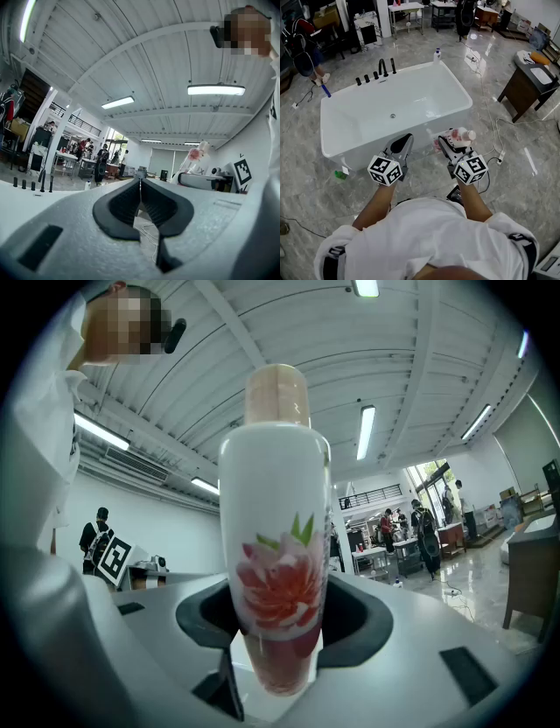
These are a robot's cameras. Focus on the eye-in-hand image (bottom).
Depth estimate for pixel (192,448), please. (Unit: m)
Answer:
Somewhere near 1.900 m.
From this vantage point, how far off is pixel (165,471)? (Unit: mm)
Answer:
2060 mm, roughly.
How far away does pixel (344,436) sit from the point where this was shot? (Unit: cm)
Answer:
Close to 213.1 cm.
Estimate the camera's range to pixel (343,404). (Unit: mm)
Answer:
Approximately 1519 mm.
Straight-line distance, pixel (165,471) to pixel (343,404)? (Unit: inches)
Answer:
It comes to 129.8 in.
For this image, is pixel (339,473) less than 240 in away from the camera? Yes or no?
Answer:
Yes
